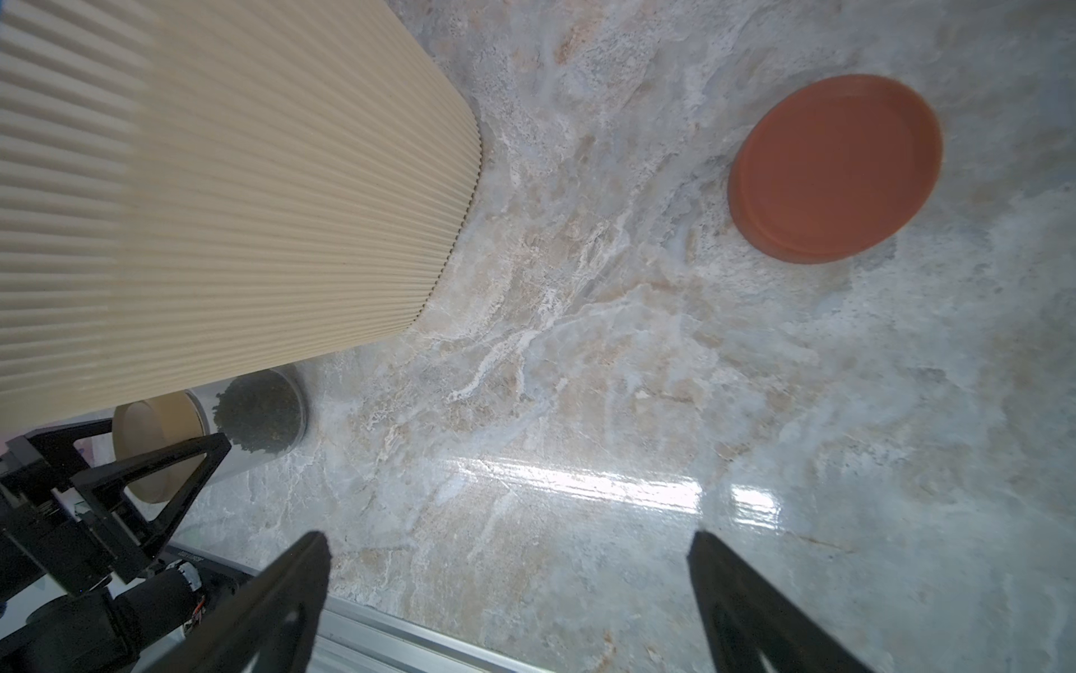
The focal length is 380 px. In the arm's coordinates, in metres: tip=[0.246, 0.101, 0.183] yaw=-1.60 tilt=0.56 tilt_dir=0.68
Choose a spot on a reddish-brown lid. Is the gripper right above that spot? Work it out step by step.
Reddish-brown lid: pixel (838, 160)
Spot straight below the gripper: (613, 405)
Offset right in the picture: about 0.112 m
Offset up in the picture: about 0.130 m
Picture right, in the arm's axes = (cos(yaw), sin(yaw)) = (cos(-1.60), sin(-1.60)) = (-0.029, -1.000)
Picture up, in the arm's axes = (-sin(yaw), cos(yaw)) = (1.000, -0.029)
Move = offset right * picture right + offset up * picture up = 0.112 * (-0.029, -1.000) + 0.130 * (1.000, -0.029) = (0.127, -0.116) m
New position = tip + move = (0.246, 0.101) + (0.127, -0.116) = (0.373, -0.015) m
Length of the move = sqrt(0.127^2 + (-0.116)^2) = 0.172 m
Lined up (within 0.02 m)? 0.172 >= 0.02, so no
